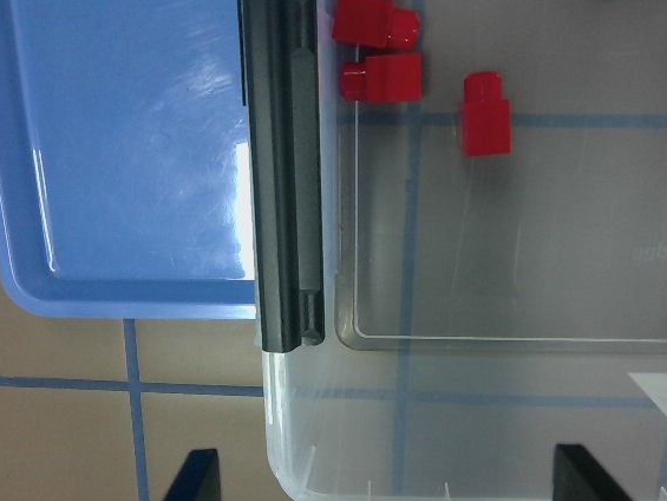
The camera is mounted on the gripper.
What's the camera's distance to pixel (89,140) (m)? Somewhere near 0.437 m.
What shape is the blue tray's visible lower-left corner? The corner is rounded.
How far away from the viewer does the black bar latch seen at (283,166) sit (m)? Depth: 0.260 m.
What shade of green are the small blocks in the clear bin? They are red, not green.
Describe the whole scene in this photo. A clear plastic bin with a few red blocks inside sits beside a blue tray, with a long dark bar running along the bin's edge. Underneath is a tan surface marked with blue lines, and dark gripper tips show at the bottom of the view.
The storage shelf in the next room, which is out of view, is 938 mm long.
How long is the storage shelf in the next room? The storage shelf is 938 mm long.
